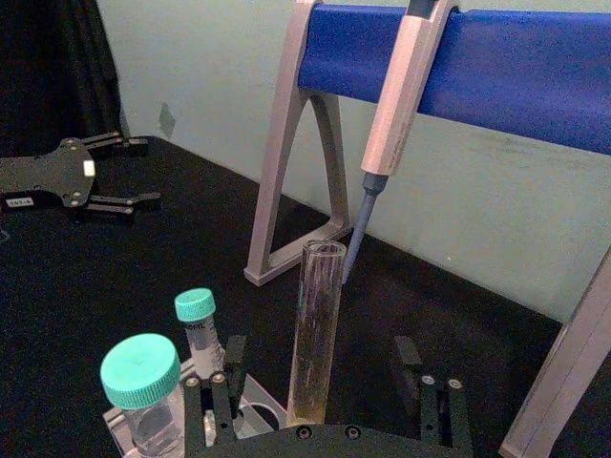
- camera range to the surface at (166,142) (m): 0.793
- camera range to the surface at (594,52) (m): 0.198
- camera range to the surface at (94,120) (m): 0.878
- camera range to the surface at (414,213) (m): 0.449
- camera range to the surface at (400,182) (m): 0.447
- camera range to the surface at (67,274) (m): 0.420
